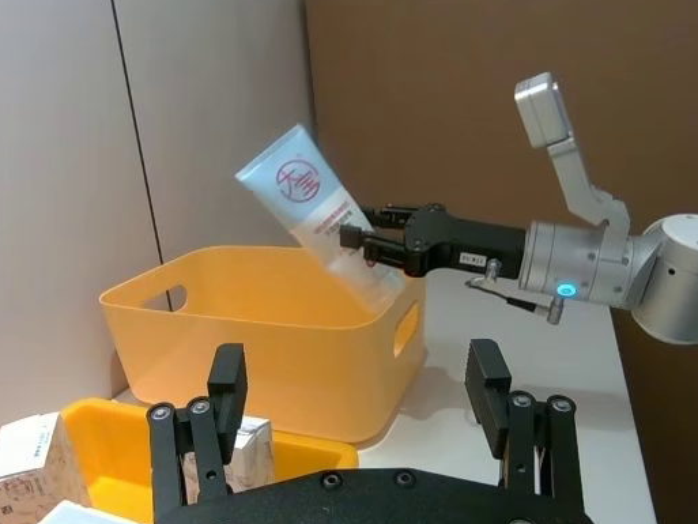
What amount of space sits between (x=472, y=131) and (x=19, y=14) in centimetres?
64.4

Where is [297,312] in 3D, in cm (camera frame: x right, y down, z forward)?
(-6.3, 6.1, 65.5)

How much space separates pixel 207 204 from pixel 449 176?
42.0 cm

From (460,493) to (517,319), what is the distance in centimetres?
59.9

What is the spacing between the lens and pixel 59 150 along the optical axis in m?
0.49

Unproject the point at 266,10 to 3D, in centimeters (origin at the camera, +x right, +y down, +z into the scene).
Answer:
(-12.9, -39.2, 82.5)

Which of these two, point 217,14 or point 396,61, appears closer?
point 217,14

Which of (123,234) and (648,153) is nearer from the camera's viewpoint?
(123,234)

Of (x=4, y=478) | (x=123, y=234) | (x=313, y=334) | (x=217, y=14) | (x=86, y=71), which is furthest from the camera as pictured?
(x=217, y=14)

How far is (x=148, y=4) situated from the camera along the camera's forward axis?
1.930 feet

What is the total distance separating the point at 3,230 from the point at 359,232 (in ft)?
0.98

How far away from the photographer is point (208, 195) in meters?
0.71

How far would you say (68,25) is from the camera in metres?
0.49

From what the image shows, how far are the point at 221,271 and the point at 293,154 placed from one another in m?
0.30

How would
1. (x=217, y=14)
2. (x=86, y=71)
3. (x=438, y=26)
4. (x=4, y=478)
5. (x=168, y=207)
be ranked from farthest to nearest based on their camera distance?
(x=438, y=26) > (x=217, y=14) > (x=168, y=207) > (x=86, y=71) > (x=4, y=478)

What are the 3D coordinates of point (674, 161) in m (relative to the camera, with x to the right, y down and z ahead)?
(0.460, -0.143, 0.759)

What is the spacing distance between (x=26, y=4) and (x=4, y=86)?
0.08 meters

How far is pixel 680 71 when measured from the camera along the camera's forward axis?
2.364 ft

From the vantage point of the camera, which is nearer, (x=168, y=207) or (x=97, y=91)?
(x=97, y=91)

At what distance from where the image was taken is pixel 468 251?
423 mm

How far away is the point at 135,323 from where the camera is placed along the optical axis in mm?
489

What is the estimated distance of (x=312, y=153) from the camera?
42.7 centimetres

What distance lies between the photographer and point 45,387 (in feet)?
1.60
